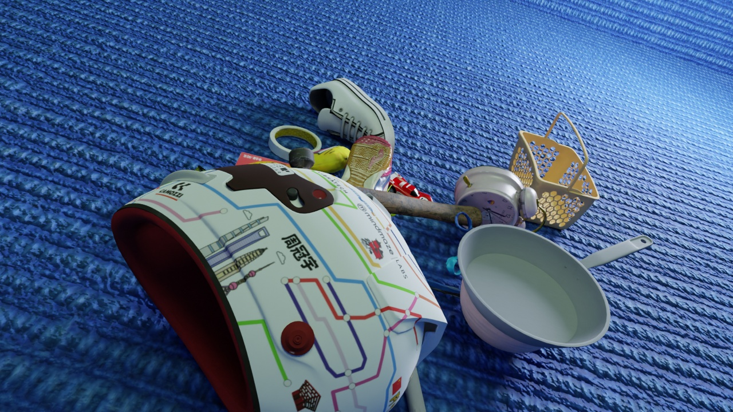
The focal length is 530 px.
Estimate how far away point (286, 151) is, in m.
0.933
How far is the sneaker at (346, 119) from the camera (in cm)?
100.0
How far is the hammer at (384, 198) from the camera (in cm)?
75.5
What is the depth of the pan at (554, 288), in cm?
70.3
